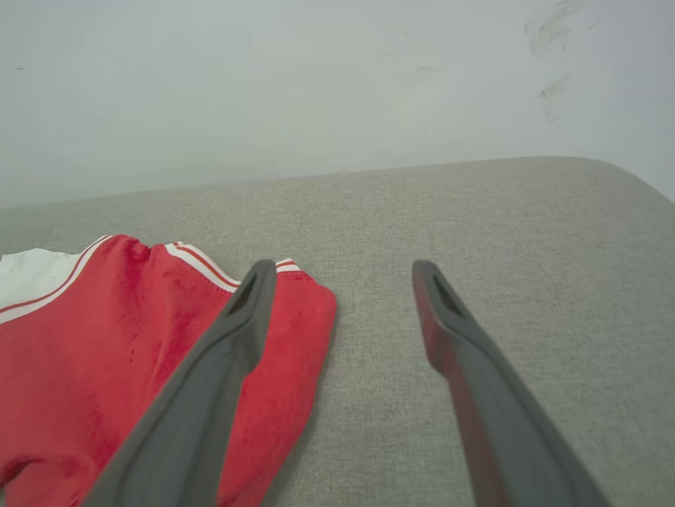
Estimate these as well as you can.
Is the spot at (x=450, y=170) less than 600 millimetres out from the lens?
yes
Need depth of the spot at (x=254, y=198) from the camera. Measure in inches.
15.9
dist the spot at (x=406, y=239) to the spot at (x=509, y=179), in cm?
16.4
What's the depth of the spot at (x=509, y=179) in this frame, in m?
0.376
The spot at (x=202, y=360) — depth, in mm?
72
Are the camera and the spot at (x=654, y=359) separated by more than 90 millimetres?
yes
